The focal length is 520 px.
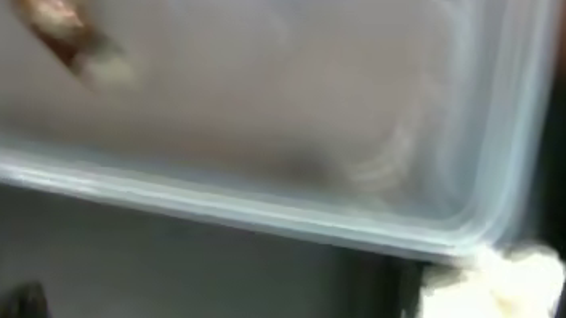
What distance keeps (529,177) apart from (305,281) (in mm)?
137

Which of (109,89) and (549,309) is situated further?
(109,89)

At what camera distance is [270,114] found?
28.8cm

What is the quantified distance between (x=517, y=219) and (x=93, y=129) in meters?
0.240

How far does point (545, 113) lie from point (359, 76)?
0.107 metres

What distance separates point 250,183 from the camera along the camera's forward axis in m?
0.289

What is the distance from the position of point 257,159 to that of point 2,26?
0.533 ft

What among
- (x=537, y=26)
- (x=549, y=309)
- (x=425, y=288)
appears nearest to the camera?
(x=537, y=26)

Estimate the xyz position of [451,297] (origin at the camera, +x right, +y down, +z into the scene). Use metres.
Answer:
(0.080, 0.066, 0.249)

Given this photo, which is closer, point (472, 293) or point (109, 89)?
point (472, 293)

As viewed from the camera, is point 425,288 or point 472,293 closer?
point 472,293

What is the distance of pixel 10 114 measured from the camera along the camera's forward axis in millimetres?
294

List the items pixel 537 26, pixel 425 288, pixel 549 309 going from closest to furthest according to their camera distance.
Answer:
pixel 537 26, pixel 549 309, pixel 425 288

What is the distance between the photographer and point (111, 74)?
0.275m

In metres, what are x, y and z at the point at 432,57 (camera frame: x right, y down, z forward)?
(0.083, -0.057, 0.285)

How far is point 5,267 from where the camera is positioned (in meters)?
0.294

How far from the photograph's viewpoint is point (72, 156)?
0.961ft

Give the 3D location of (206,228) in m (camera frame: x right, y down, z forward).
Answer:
(-0.042, 0.038, 0.291)

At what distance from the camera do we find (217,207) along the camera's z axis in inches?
7.41

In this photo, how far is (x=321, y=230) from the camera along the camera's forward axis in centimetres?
18.7

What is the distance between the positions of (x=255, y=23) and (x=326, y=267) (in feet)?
0.460

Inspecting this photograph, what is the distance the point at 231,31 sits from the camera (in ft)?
0.948

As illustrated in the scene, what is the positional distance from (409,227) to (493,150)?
0.043 meters
